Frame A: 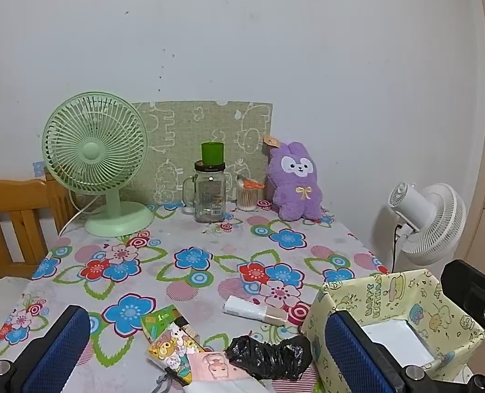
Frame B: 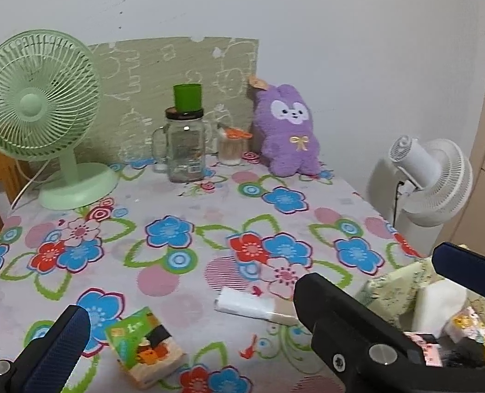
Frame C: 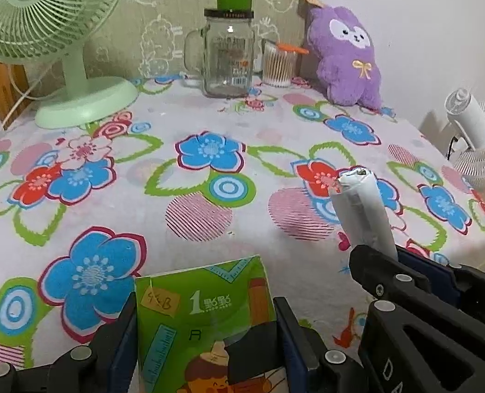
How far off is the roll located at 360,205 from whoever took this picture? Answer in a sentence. The camera is separated from the roll located at 360,205 by 129 millimetres.
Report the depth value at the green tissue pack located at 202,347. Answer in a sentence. The depth of the green tissue pack located at 202,347 is 91 millimetres.
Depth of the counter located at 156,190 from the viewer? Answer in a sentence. The estimated depth of the counter located at 156,190 from the camera is 250 millimetres.
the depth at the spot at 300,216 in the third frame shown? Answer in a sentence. Relative to the camera, the spot at 300,216 in the third frame shown sits at a depth of 241 millimetres.
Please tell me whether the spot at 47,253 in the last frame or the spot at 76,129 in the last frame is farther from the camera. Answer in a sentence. Of the spot at 47,253 in the last frame and the spot at 76,129 in the last frame, the one with the larger depth is the spot at 76,129 in the last frame.
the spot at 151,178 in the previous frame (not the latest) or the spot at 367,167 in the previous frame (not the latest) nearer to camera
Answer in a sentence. Comparing the spot at 151,178 in the previous frame (not the latest) with the spot at 367,167 in the previous frame (not the latest), the nearer to the camera is the spot at 151,178 in the previous frame (not the latest).
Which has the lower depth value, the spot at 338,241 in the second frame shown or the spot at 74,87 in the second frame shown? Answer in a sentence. Comparing how far the spot at 338,241 in the second frame shown and the spot at 74,87 in the second frame shown are from the camera, the nearer is the spot at 74,87 in the second frame shown.
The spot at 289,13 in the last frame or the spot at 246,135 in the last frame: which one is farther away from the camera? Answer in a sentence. Of the spot at 289,13 in the last frame and the spot at 246,135 in the last frame, the one with the larger depth is the spot at 289,13 in the last frame.
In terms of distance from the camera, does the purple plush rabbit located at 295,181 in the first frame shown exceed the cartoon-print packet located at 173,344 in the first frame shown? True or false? True.
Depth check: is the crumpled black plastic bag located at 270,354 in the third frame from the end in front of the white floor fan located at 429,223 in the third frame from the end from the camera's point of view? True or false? True.
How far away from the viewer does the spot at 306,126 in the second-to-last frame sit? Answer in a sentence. The estimated depth of the spot at 306,126 in the second-to-last frame from the camera is 614 millimetres.
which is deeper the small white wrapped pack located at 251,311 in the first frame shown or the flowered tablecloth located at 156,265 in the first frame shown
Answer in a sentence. Comparing the small white wrapped pack located at 251,311 in the first frame shown with the flowered tablecloth located at 156,265 in the first frame shown, the object at greater depth is the flowered tablecloth.
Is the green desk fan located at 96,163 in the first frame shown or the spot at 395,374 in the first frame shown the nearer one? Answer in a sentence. In the comparison between the green desk fan located at 96,163 in the first frame shown and the spot at 395,374 in the first frame shown, the closer to the camera is the spot at 395,374 in the first frame shown.
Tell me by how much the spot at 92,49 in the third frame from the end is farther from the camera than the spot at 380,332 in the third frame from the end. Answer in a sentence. From the viewpoint, the spot at 92,49 in the third frame from the end is farther than the spot at 380,332 in the third frame from the end by approximately 247 millimetres.
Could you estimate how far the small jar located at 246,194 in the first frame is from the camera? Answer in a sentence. The range from the camera to the small jar located at 246,194 in the first frame is 757 millimetres.
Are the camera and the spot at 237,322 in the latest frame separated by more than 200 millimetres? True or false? False.
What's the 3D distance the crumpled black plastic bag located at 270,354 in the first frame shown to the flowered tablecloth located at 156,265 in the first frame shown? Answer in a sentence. Measured point to point, the crumpled black plastic bag located at 270,354 in the first frame shown and the flowered tablecloth located at 156,265 in the first frame shown are 296 millimetres apart.
